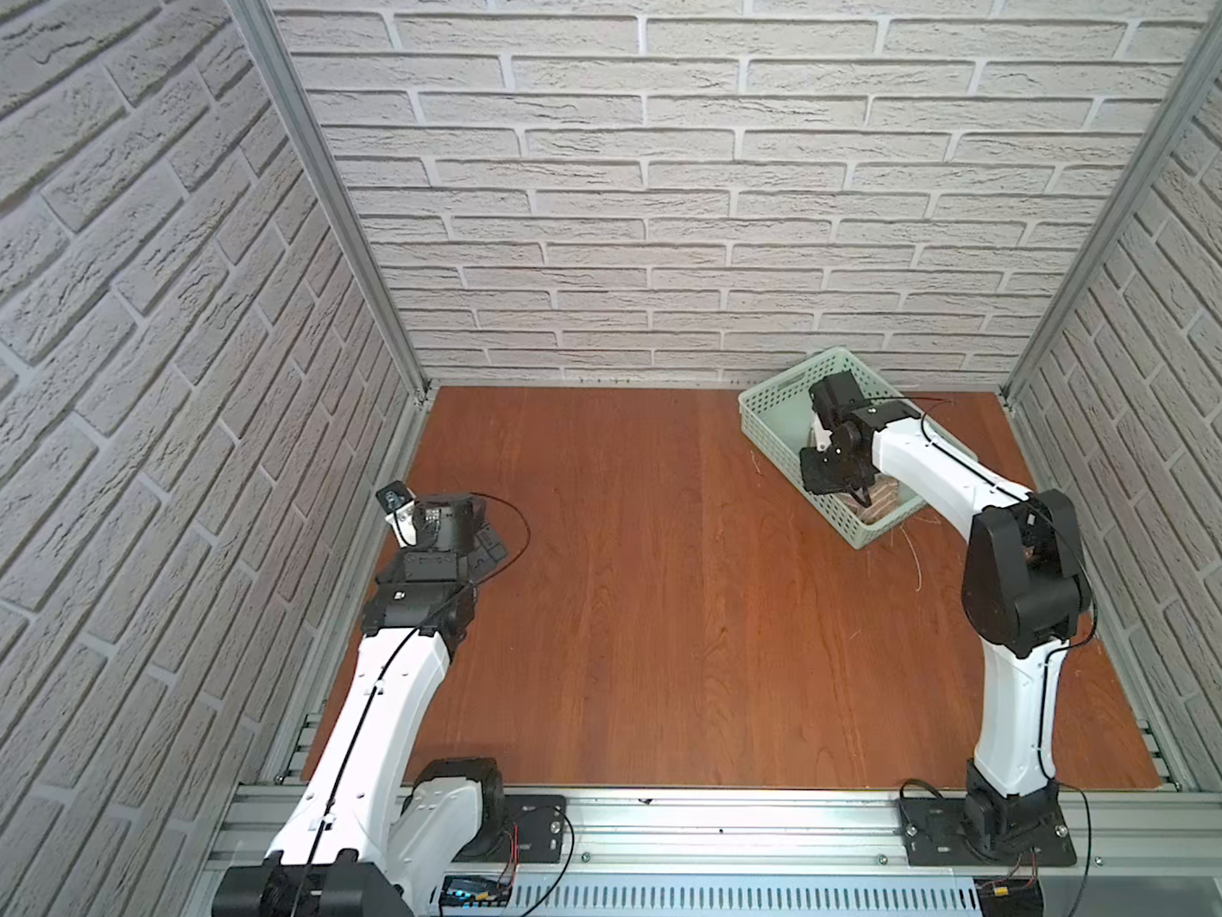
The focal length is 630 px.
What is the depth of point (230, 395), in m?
0.75
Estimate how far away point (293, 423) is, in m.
0.88
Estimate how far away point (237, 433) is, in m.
0.76
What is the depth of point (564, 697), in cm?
86.0
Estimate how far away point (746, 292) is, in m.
1.10
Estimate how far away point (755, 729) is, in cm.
83.6
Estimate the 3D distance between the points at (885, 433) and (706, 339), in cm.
55.8
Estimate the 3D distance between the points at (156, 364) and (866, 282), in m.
0.99
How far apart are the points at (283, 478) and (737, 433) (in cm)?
71.7
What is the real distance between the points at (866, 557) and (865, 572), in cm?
2.7
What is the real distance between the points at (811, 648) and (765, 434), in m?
0.36
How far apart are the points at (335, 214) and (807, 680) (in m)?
0.99
